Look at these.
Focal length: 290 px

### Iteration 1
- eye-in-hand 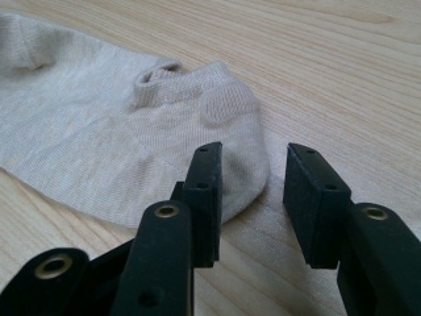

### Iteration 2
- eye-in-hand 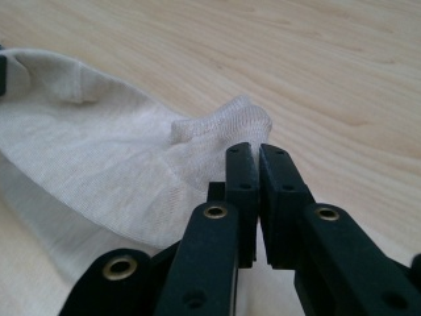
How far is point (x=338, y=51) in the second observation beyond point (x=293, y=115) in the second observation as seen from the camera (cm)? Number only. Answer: 5.5
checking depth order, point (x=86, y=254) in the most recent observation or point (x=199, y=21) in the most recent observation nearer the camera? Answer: point (x=86, y=254) in the most recent observation
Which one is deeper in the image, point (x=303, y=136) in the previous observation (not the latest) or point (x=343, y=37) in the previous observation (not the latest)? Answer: point (x=343, y=37) in the previous observation (not the latest)
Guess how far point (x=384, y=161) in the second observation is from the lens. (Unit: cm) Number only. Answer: 19.0
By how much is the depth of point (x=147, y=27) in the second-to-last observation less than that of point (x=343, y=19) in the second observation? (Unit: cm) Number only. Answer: 14.6
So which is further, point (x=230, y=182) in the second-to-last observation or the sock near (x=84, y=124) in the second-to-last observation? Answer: sock near (x=84, y=124) in the second-to-last observation
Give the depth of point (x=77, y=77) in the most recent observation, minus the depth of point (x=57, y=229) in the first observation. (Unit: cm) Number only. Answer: 3.4
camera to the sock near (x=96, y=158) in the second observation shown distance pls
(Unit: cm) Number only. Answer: 13.9
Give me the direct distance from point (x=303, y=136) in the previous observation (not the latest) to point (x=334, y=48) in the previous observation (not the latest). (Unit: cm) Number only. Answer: 5.6
